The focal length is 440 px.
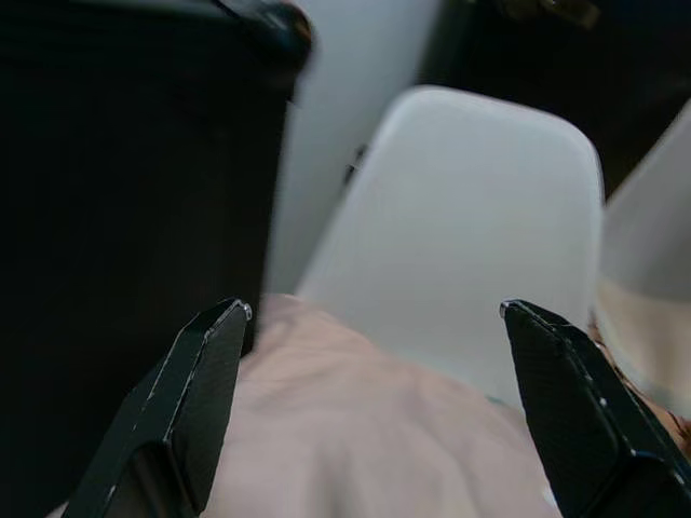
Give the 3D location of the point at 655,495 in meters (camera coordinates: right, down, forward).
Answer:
(0.044, 0.034, 0.063)

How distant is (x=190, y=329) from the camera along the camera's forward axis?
8.7cm

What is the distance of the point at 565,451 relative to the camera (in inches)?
3.14

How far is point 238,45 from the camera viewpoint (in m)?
0.201

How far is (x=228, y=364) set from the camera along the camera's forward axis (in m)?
0.097

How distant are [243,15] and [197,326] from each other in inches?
6.53

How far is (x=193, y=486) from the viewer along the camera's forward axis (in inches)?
2.94

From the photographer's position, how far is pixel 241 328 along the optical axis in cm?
10.7

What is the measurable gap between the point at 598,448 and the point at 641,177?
96.7 cm

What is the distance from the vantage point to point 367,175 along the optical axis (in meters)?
0.450

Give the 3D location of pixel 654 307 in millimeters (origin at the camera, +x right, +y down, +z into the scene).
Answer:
(632, 102, 905)

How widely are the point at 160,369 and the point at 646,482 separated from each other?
7.8cm

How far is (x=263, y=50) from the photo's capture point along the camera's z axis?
20.8cm

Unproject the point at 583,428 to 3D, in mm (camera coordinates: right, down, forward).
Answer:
(40, 29, 74)

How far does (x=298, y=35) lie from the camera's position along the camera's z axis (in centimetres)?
21.2

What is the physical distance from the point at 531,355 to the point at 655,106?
3.168 ft

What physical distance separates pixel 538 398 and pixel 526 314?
0.019 m
